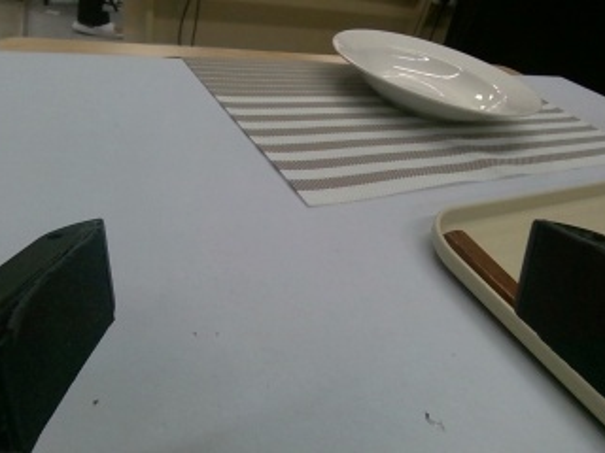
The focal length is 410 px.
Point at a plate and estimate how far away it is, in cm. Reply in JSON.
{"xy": [437, 76], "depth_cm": 47.2}
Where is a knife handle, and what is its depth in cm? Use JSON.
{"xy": [479, 265], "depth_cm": 20.7}
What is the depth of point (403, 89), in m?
0.347
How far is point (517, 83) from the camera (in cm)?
43.7
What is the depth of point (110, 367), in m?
0.145
